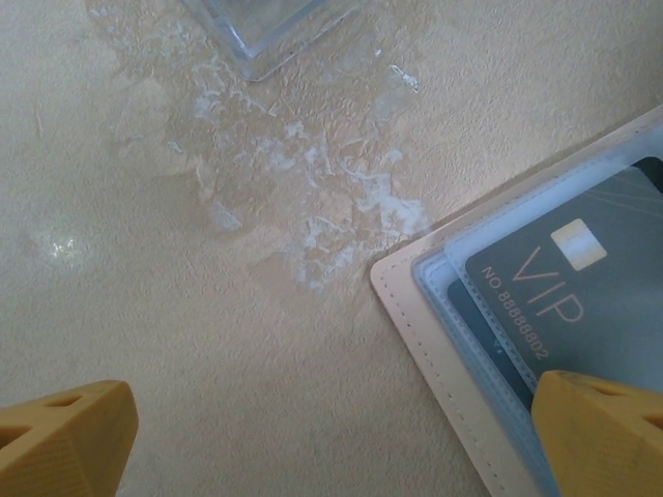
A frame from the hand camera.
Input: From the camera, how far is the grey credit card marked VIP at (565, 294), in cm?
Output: Somewhere near 9.7 centimetres.
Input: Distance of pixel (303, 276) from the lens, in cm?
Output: Approximately 11.9 centimetres.
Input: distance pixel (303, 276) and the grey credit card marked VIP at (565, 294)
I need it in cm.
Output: Estimated: 6.8 centimetres.
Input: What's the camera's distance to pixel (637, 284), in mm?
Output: Maybe 95 millimetres.
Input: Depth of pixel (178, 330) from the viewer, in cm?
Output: It's roughly 12.2 centimetres from the lens.
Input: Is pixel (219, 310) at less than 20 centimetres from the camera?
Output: yes
